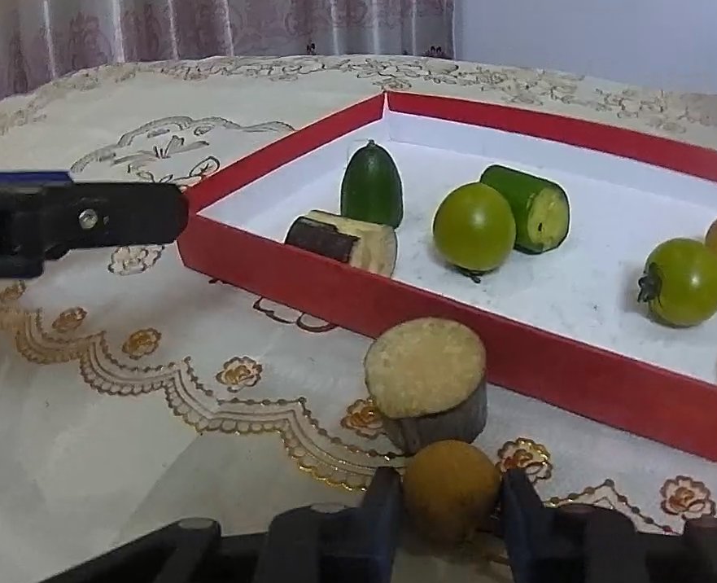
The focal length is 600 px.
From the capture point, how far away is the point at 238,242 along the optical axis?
9.62 inches

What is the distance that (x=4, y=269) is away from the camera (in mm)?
132

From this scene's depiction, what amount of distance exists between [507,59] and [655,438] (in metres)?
1.22

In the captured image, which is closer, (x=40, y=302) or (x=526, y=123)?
(x=40, y=302)

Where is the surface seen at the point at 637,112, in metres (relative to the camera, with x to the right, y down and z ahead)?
(0.227, -0.154, 0.453)

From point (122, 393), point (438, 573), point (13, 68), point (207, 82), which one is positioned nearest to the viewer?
point (438, 573)

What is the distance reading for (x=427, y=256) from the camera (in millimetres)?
272

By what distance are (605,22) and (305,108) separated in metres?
0.82

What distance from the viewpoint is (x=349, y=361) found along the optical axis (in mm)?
221

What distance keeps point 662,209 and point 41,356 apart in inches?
12.34

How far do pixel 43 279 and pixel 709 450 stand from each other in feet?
1.02

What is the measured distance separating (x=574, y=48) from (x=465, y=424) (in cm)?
114.0

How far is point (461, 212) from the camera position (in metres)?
0.24

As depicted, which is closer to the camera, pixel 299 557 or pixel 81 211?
pixel 299 557

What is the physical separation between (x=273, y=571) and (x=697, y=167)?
0.31 metres

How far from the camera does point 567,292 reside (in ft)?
0.79

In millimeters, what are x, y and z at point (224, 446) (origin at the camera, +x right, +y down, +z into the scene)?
(-45, 49, 190)

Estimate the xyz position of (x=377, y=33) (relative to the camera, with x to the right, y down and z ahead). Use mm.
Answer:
(27, -565, 1250)

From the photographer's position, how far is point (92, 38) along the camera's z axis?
91.9 cm

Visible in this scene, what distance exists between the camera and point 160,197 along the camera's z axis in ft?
0.57

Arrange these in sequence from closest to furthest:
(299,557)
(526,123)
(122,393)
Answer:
(299,557), (122,393), (526,123)

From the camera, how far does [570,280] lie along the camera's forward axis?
0.25m

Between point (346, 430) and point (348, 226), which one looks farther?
point (348, 226)
